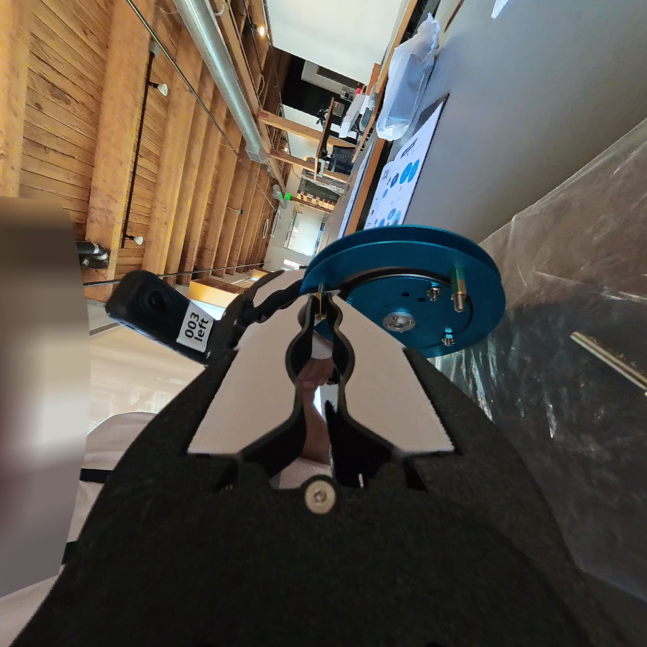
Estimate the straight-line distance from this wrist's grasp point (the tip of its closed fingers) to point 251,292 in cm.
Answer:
11.3

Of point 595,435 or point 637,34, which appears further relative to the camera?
point 637,34

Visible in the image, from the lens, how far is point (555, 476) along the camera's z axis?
11.2 cm

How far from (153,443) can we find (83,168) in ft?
13.80

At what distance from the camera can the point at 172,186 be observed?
13.805 ft

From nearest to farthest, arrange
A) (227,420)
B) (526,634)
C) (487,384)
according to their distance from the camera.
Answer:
(526,634) < (227,420) < (487,384)

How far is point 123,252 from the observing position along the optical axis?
3846mm

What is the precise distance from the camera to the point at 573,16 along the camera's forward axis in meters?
0.18

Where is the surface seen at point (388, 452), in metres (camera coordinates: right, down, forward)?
(0.015, 0.031, 0.064)

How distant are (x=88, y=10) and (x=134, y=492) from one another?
4380 millimetres

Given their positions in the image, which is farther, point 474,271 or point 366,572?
point 474,271

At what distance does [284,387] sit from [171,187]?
520.2 centimetres

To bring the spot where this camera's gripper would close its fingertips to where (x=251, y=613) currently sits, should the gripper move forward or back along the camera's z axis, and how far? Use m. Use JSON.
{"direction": "back", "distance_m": 0.113}

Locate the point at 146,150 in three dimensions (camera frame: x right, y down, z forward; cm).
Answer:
(-246.7, -241.5, 378.1)

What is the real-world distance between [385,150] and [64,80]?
10.959ft

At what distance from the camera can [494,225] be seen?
0.20m

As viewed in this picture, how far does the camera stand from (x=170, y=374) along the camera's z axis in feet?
9.71

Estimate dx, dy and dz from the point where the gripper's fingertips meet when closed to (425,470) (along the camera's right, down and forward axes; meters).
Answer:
(0.023, 0.047, -0.093)

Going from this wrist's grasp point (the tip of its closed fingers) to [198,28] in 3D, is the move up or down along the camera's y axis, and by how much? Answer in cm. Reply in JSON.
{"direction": "up", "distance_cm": 343.5}

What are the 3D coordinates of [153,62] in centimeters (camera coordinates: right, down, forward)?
(-215.5, -330.6, 343.4)

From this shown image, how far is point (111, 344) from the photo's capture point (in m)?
3.04

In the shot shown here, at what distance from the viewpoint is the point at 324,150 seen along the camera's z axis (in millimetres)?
3933

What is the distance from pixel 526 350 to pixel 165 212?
520.5 centimetres

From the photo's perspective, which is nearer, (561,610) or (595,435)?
(561,610)

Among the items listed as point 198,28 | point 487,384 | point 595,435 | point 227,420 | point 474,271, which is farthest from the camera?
point 198,28

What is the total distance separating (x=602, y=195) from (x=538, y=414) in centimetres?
10.5

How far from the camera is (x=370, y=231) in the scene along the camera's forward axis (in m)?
0.13
